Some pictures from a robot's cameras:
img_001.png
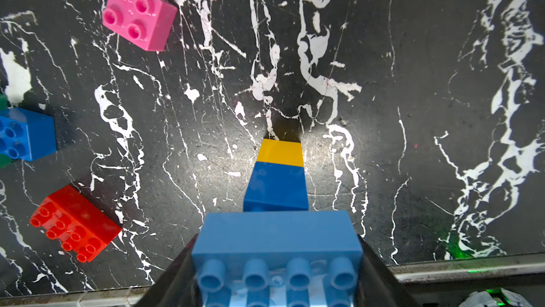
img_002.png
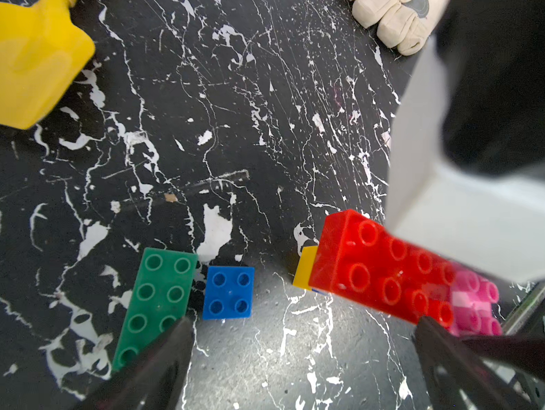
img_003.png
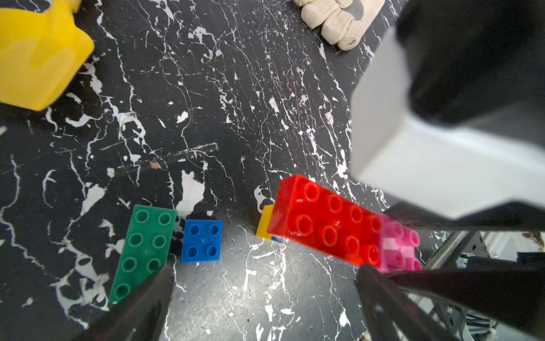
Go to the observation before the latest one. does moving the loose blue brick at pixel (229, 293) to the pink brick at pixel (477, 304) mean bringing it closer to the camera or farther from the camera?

closer

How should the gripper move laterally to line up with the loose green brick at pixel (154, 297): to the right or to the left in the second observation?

left

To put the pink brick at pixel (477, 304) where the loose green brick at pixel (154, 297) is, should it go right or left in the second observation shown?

left

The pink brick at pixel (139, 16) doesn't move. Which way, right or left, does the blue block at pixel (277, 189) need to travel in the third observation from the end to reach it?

left

